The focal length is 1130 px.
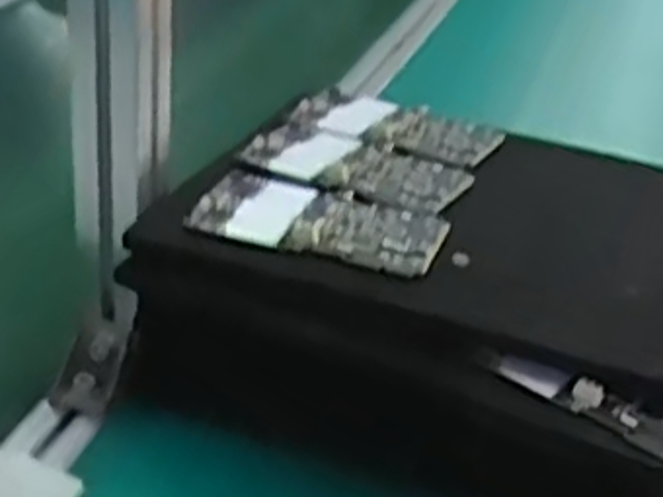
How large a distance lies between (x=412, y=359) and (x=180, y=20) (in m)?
1.44

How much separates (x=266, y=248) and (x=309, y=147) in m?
0.12

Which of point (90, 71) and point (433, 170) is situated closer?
point (90, 71)

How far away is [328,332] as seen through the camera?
547 mm

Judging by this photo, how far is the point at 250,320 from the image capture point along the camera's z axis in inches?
21.98

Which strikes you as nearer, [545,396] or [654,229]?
[545,396]

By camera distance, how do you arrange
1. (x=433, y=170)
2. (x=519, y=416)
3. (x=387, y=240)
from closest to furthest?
(x=519, y=416) → (x=387, y=240) → (x=433, y=170)

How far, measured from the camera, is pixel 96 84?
0.54m

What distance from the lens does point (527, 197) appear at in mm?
724

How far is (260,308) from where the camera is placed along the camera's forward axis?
0.55m

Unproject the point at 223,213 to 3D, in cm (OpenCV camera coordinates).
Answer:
(-5.6, -1.8, 58.7)

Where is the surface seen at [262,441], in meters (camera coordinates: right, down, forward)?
(-0.038, 0.105, 0.614)

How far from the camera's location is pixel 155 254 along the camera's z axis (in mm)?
566

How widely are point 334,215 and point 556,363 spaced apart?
0.14 metres

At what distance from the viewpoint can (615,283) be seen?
711mm

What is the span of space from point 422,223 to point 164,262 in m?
0.14

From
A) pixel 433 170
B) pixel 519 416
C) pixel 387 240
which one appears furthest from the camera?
pixel 433 170

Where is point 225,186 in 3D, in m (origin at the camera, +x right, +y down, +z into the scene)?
(-0.057, -0.033, 0.602)

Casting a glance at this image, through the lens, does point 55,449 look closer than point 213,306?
No

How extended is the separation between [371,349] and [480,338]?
5.3 cm

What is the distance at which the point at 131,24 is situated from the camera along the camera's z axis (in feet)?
1.71

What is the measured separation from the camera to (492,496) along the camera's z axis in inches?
22.71

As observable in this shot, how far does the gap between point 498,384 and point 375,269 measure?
0.08 m
